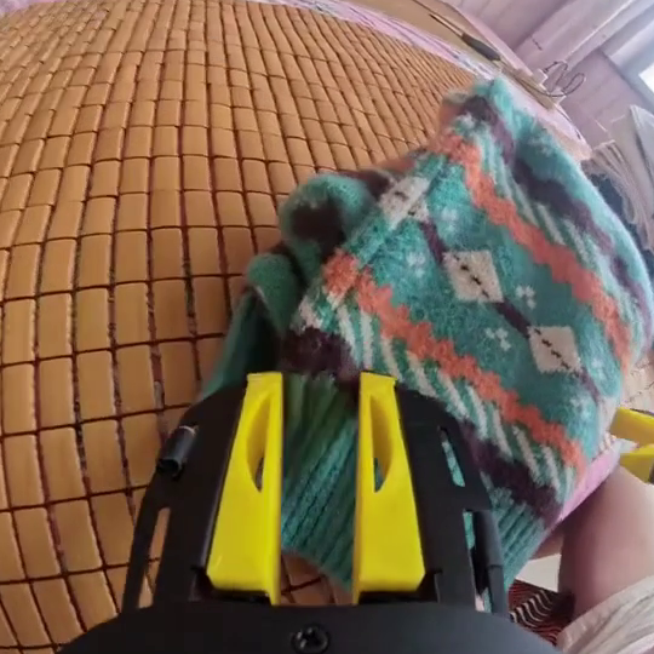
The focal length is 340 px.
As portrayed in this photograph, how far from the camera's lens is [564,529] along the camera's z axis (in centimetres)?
44.7

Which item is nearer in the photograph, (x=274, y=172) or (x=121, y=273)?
(x=121, y=273)

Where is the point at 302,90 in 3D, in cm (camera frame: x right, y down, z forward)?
(-3.2, -31.6, 39.6)

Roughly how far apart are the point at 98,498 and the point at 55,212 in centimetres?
21.4

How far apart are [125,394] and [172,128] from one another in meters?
0.26

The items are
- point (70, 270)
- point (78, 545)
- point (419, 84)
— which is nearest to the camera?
point (78, 545)

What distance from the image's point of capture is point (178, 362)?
0.685 feet

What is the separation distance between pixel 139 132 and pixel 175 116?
0.04m

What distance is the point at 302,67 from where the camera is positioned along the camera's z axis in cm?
42.7

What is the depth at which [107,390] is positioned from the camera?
184 mm

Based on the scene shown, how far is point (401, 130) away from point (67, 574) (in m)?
0.60

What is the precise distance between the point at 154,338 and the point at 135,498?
0.10 meters

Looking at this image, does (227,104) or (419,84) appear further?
(419,84)

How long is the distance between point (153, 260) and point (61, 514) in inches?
7.06

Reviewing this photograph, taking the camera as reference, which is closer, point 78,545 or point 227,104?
point 78,545

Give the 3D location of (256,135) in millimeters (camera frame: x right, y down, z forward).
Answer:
(-72, -201, 324)

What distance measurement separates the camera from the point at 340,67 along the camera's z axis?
46.9cm

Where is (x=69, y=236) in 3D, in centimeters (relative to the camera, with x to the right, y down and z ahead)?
(-19.0, -7.3, 20.9)

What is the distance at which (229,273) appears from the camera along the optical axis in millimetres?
247

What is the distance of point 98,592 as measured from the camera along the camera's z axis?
132mm

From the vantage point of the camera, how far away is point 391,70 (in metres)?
0.54

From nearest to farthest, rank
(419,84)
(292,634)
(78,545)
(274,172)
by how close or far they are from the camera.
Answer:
(292,634) → (78,545) → (274,172) → (419,84)

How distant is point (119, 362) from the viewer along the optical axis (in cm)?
19.3
